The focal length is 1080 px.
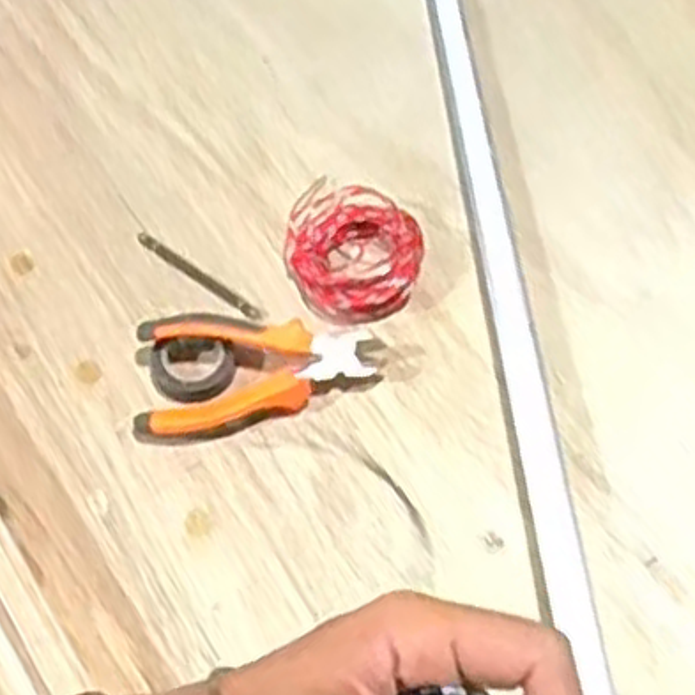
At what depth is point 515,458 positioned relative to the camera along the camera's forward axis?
670 millimetres

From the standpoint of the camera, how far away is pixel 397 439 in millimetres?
675

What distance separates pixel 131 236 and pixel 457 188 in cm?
23.4

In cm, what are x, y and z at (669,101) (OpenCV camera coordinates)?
(24.3, -18.6, 82.0)

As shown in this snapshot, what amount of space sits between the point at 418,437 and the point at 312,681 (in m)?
0.391

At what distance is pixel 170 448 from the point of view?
2.200 ft

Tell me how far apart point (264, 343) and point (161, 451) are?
9.2 centimetres

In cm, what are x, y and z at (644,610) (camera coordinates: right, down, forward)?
(17.0, 15.1, 62.4)

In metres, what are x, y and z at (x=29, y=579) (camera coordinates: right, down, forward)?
(-0.182, 0.132, 0.616)

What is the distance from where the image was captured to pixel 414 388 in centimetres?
69.1

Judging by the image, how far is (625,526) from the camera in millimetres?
649

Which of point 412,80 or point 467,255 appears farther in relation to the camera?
point 412,80

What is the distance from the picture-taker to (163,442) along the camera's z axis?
2.197 feet

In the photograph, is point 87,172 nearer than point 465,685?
No

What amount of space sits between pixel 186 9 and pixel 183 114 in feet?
0.359

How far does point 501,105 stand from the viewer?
2.637 feet

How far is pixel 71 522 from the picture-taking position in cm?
65.1

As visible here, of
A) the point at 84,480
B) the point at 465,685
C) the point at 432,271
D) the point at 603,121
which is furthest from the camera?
the point at 603,121

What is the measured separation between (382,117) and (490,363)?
228 millimetres

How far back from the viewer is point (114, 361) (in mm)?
708

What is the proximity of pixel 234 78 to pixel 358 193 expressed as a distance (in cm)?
18.4

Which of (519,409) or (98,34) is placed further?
(98,34)

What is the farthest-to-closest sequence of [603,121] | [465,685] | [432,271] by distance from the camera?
1. [603,121]
2. [432,271]
3. [465,685]
